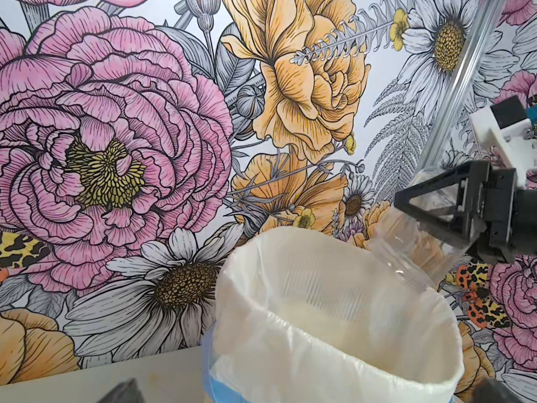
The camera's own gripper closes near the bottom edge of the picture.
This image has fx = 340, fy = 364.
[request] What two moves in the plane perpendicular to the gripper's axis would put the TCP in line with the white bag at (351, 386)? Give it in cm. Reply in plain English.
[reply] Aligning the claw with the white bag at (351, 386) in the end effector's frame takes 3.0 cm to the right and 14.5 cm down.
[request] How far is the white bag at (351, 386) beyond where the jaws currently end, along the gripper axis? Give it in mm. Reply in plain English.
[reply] The forward distance from the fingertips along the approach axis to the white bag at (351, 386) is 115 mm.
